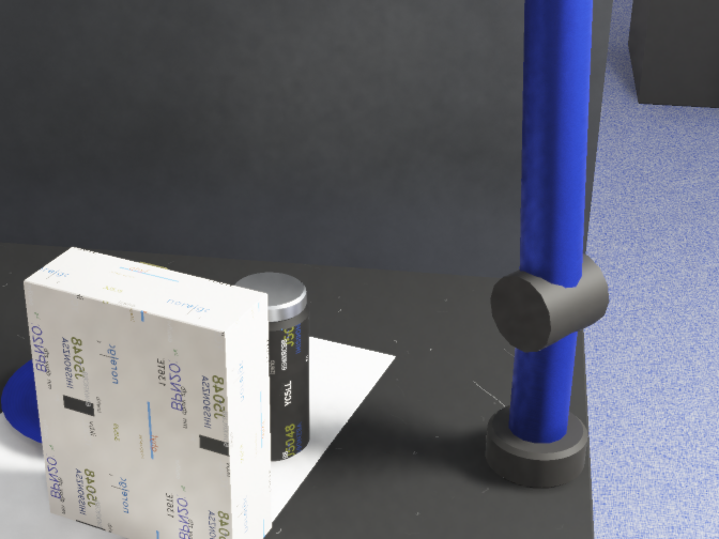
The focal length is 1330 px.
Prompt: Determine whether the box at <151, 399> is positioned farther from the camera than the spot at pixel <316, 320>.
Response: No.

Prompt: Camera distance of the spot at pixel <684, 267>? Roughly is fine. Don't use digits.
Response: Two hundred seventy-six centimetres.

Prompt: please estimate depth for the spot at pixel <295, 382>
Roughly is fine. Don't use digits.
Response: One hundred eight centimetres.

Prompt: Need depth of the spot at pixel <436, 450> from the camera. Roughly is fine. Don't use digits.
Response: One hundred fourteen centimetres.

